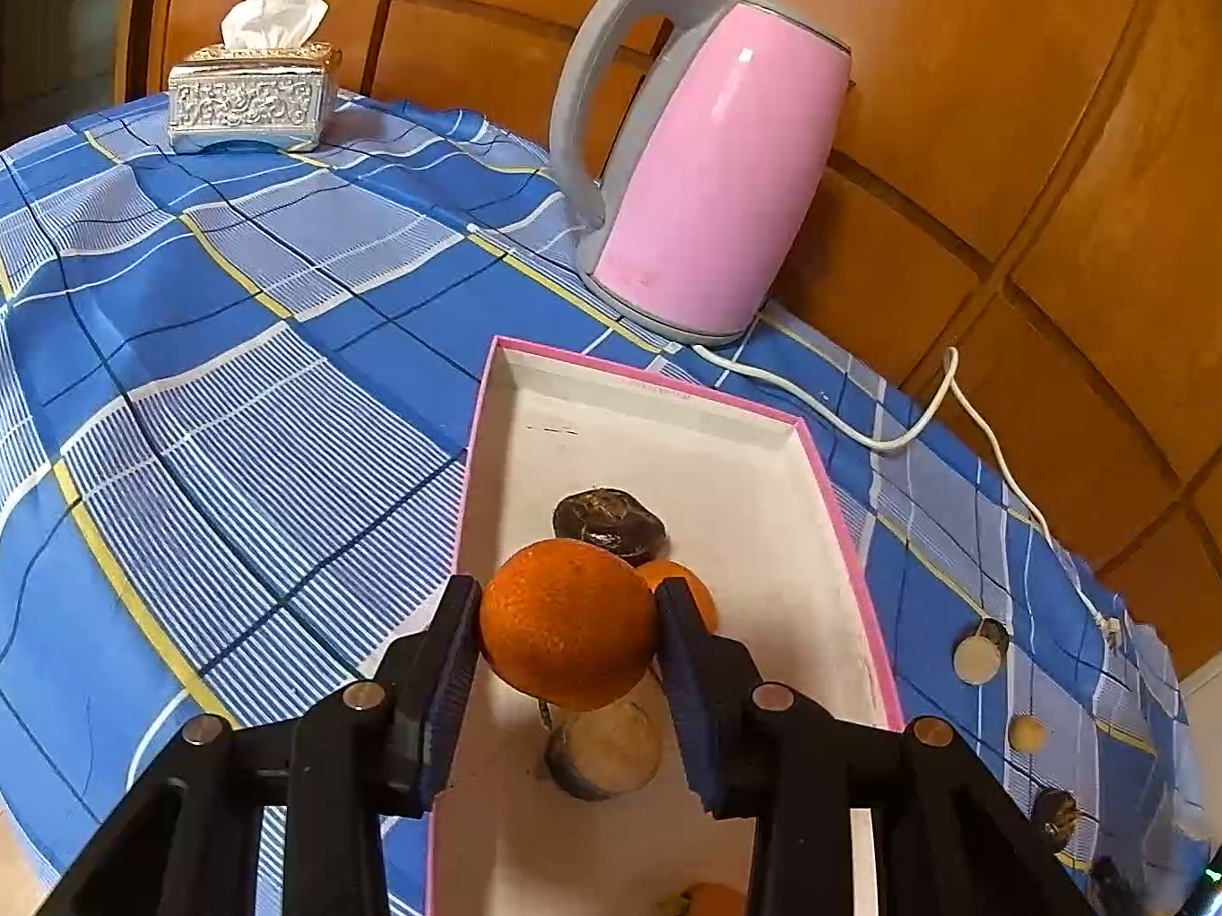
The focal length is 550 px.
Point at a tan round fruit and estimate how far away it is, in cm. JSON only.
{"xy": [567, 615], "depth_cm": 10.0}
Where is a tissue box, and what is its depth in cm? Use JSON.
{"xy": [273, 98], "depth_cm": 38.2}
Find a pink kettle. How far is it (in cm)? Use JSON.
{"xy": [696, 211], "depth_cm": 30.7}
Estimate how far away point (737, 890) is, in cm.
14.3
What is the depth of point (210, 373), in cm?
23.2
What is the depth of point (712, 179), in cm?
29.2
